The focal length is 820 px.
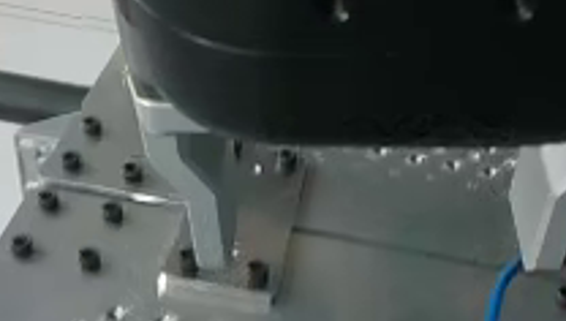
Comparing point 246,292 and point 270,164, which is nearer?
point 246,292

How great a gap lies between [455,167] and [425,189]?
1.09 inches

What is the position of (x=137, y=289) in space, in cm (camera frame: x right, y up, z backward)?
(-6.2, -5.5, -35.2)

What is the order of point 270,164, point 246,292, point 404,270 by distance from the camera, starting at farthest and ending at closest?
point 270,164 > point 404,270 > point 246,292

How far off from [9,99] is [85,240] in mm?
169

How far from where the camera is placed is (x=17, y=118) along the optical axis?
0.507 m

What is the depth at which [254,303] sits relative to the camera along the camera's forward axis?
13.82 inches

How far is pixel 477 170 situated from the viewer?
438 mm

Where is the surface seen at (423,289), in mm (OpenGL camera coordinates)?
(63, -58, -367)

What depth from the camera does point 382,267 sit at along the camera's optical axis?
14.76 inches

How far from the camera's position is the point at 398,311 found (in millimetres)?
355

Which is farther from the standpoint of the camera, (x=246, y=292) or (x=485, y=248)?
(x=485, y=248)

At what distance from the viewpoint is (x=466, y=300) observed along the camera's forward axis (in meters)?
0.364

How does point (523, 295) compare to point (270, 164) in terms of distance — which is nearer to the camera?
point (523, 295)

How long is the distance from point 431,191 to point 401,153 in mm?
32

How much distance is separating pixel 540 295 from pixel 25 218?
0.775 ft

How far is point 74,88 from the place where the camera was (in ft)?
1.663

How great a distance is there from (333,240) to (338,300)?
0.121 ft

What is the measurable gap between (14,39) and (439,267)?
4.913ft

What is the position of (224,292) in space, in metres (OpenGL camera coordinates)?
(-0.025, -0.056, -0.352)

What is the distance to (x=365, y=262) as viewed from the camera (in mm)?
377

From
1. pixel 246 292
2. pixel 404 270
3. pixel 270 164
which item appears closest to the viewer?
pixel 246 292

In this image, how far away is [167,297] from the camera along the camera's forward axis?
0.350m
